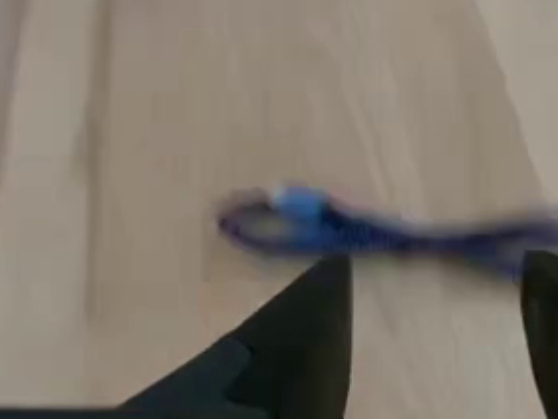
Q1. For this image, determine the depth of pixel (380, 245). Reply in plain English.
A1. The estimated depth of pixel (380, 245) from the camera is 10 inches.

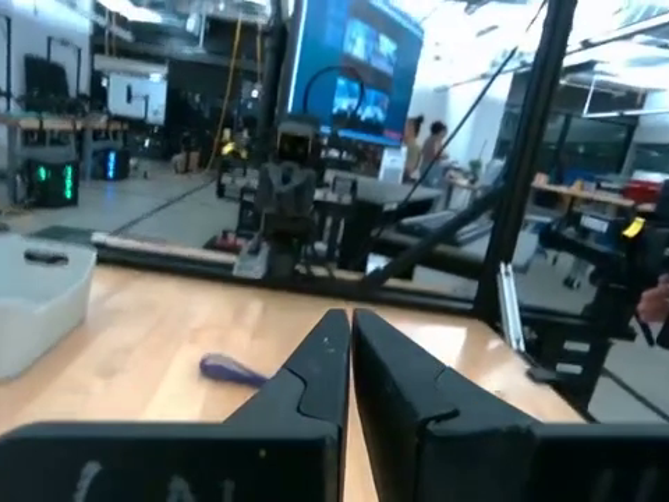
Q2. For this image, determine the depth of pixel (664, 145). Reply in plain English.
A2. The estimated depth of pixel (664, 145) from the camera is 204 inches.

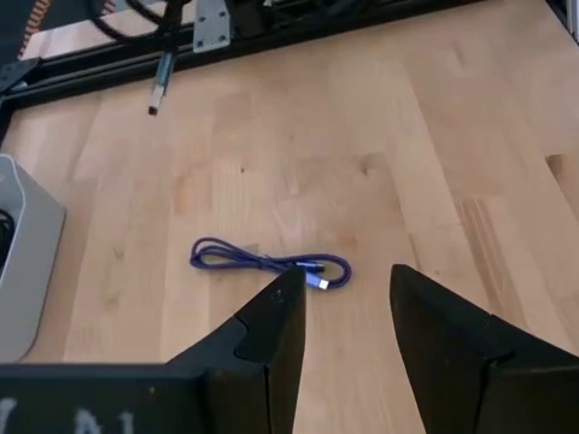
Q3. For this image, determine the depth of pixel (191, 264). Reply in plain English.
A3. The estimated depth of pixel (191, 264) from the camera is 15 inches.

